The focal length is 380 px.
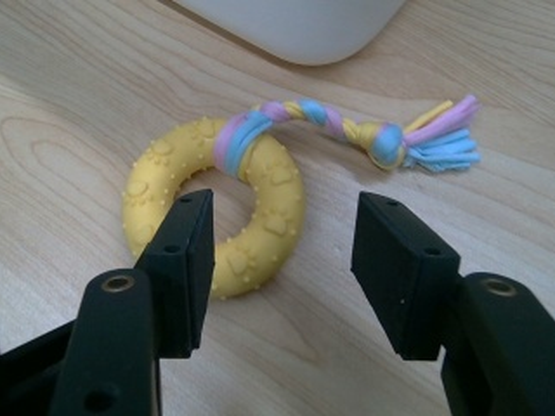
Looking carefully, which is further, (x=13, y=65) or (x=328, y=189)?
(x=13, y=65)

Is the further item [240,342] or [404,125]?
[404,125]

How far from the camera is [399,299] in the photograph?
0.264 ft

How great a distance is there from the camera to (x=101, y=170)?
0.158 meters

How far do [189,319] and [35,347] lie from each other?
0.091 feet

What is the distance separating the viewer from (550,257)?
0.486 feet

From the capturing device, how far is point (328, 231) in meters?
0.150

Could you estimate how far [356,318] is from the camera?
0.459 ft

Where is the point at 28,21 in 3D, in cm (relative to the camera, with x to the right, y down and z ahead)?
(-12.9, -9.7, 18.6)

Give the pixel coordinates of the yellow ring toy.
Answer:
(214, 208)

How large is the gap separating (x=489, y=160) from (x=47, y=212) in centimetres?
18.6

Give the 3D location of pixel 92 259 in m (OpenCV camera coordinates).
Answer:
(-0.074, 0.020, 0.146)

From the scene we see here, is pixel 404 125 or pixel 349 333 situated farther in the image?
pixel 404 125

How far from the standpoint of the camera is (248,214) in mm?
152

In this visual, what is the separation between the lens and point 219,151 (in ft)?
0.459

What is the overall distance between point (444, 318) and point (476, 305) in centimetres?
1.1

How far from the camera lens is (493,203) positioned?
155 mm

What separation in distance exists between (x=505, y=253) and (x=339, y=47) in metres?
0.104
